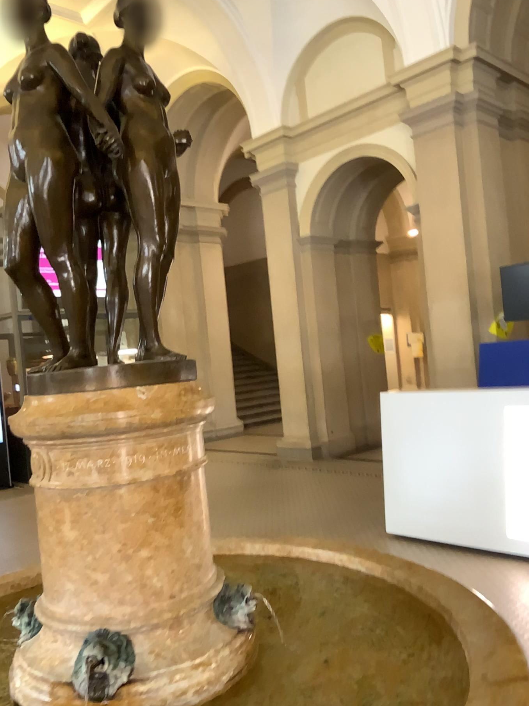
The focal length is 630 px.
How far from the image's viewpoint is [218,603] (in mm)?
1644

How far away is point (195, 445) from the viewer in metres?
1.62

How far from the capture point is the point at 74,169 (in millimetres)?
1595

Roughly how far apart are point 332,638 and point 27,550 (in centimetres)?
138

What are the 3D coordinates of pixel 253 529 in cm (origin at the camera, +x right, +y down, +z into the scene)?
(-9, 136, 481)

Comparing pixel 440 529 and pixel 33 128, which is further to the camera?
pixel 440 529

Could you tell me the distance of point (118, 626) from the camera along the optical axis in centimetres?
148

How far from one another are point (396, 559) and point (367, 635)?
0.39 metres

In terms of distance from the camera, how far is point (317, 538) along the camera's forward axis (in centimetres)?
253

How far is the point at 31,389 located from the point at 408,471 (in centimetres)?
374

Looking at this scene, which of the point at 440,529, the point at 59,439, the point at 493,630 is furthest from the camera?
the point at 440,529

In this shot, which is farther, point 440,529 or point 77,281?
point 440,529

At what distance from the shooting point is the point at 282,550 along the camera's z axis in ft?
7.99

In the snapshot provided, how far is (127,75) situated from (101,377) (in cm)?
79

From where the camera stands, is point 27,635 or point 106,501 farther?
point 27,635

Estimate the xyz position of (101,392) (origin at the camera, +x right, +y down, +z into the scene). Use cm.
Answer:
(-38, 9, 146)

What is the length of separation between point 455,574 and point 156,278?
3.47 meters

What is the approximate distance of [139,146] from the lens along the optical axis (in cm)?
159

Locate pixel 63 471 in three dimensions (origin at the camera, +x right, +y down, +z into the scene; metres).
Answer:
(-0.48, 0.28, 1.49)

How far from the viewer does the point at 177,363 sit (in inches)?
62.4

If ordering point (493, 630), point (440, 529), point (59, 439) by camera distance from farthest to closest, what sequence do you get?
point (440, 529), point (493, 630), point (59, 439)

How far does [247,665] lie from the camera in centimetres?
164

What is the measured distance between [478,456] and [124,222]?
348 cm
